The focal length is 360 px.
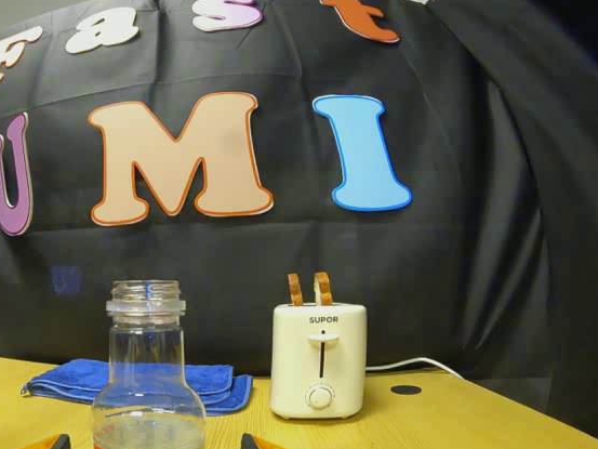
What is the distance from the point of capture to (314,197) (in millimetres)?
671

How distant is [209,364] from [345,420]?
1.057ft

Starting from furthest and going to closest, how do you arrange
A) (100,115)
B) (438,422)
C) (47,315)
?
(100,115) > (47,315) > (438,422)

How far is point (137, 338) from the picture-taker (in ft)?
0.42

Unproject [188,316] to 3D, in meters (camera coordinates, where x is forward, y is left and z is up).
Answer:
(0.606, 0.206, -0.198)

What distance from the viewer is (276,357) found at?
408 mm

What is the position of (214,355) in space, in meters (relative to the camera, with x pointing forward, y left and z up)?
(0.595, 0.151, -0.280)

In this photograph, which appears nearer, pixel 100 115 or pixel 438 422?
pixel 438 422

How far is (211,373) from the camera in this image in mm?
504

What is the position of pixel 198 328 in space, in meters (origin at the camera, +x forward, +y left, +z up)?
(0.602, 0.185, -0.222)

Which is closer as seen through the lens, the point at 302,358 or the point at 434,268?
the point at 302,358

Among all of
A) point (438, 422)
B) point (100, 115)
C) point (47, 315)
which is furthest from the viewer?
point (100, 115)

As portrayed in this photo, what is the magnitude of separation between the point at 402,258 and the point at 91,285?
0.63 metres

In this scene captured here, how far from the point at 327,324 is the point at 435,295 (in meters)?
0.35

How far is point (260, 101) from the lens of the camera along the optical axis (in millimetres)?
714

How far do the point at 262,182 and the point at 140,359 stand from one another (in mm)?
569

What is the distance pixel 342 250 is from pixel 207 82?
0.50 metres

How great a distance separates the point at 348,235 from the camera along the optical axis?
660mm

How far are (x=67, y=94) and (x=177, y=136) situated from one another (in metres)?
0.37

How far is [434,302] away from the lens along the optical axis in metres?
0.64

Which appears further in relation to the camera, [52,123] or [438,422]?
[52,123]

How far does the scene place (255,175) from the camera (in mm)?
670

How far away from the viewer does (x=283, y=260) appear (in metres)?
0.64
